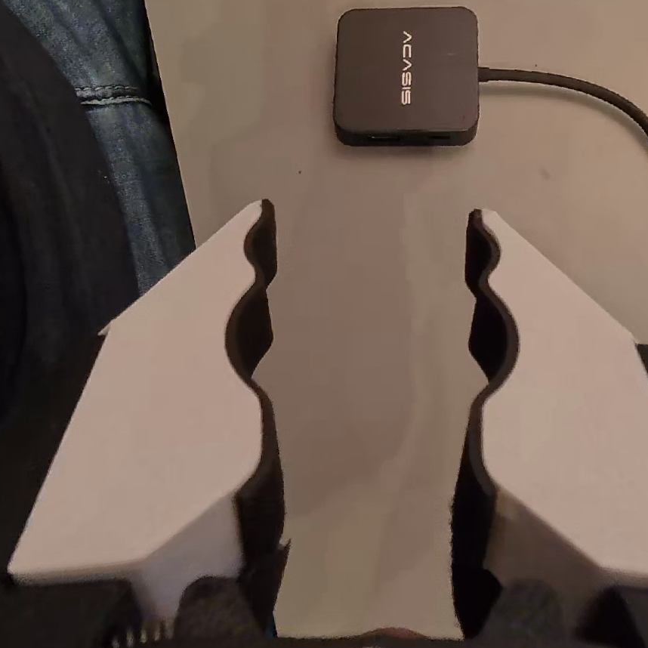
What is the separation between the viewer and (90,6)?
0.32m

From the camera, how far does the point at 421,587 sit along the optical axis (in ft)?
0.73

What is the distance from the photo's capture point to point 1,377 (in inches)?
9.90

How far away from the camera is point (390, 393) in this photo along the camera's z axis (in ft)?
0.77

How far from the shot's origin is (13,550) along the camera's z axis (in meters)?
0.07

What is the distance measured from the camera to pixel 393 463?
231 millimetres

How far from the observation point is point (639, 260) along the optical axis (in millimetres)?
230
